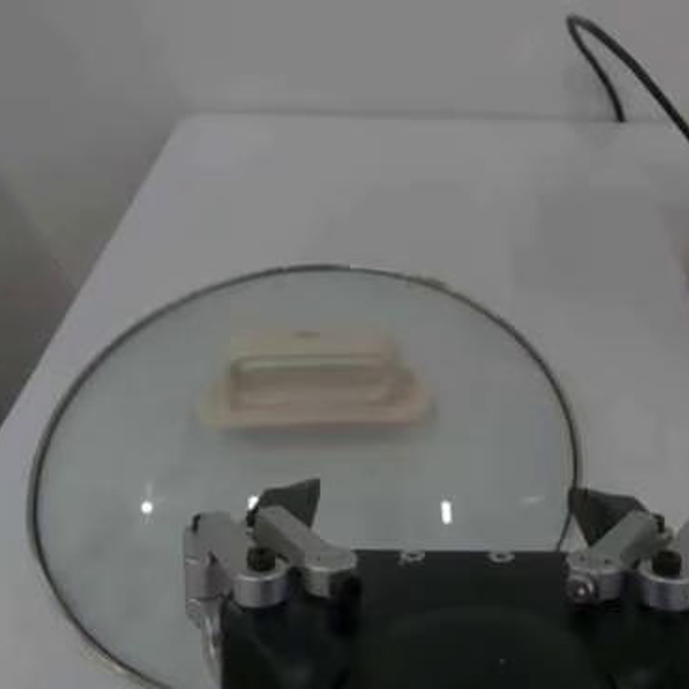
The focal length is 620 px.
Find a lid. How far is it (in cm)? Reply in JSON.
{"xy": [444, 467], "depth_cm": 32.7}
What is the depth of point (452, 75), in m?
0.62
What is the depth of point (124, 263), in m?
0.45
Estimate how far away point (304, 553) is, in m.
0.15
